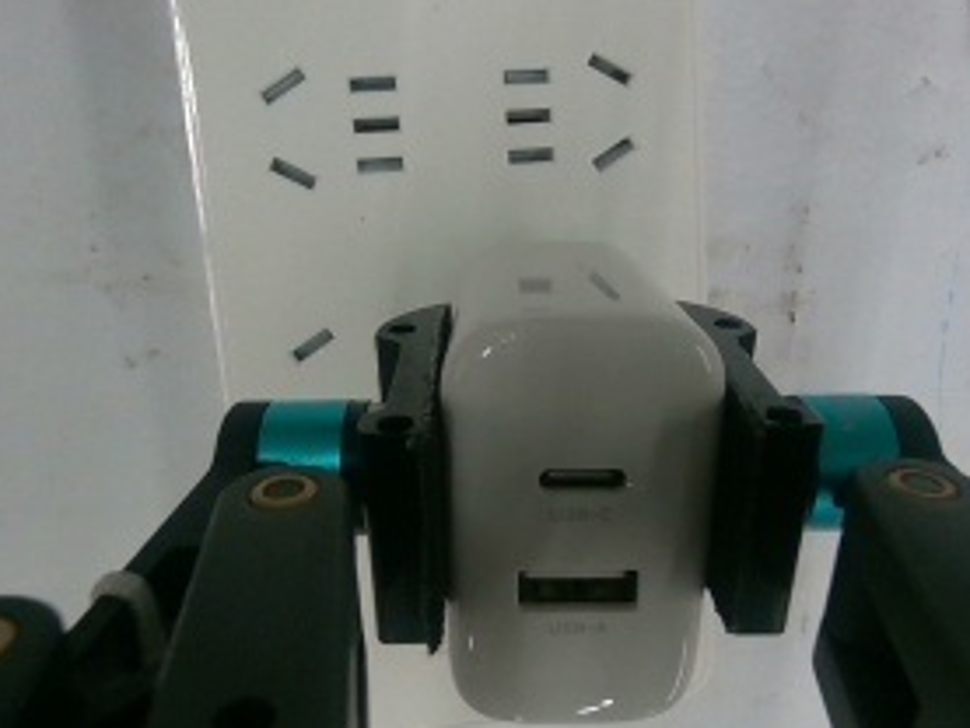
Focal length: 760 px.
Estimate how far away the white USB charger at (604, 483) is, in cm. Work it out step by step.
Real size ≈ 3.0 cm
Edge pixels: (453, 483), (712, 483)
Size in the image = 712 - 453 = 259 px
Distance = focal length · real size / size in the image = 760 · 3.0 / 259 = 8.8 cm
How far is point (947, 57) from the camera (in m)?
0.16
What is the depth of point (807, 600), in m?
0.18
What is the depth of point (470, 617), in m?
0.09
